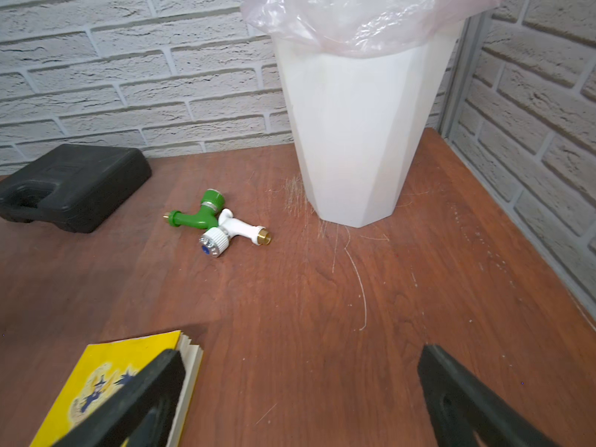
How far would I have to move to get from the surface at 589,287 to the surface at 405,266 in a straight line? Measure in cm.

Estimated: 22.0 centimetres.

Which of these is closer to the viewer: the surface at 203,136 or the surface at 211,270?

The surface at 211,270 sits closer.

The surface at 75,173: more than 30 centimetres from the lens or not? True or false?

True.

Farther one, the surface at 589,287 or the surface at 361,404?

That's the surface at 589,287.

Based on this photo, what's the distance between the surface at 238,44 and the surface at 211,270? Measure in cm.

About 41.5 centimetres.

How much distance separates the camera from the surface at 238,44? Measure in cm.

Roughly 49.8 centimetres.

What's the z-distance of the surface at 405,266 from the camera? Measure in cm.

Maybe 35.3 centimetres.

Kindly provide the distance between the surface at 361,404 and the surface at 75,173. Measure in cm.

Best guess: 62.1 centimetres.

